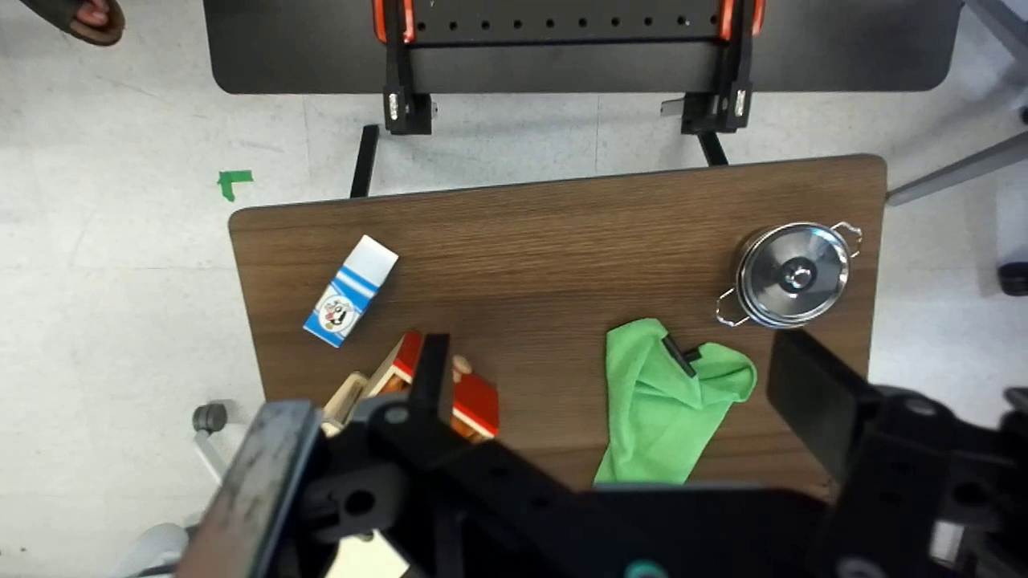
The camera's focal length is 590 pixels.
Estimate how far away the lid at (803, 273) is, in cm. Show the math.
Physical size ≈ 10.2 cm
Endpoints: (738, 282), (849, 268)
Size in the image = √((849 - 738)² + (282 - 268)²) = 112 px
Distance from the camera = focal length × physical size / size in the image = 590 × 10.2 / 112 = 53.7 cm
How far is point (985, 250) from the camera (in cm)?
126.3
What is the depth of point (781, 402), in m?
0.149
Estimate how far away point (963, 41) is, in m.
1.172
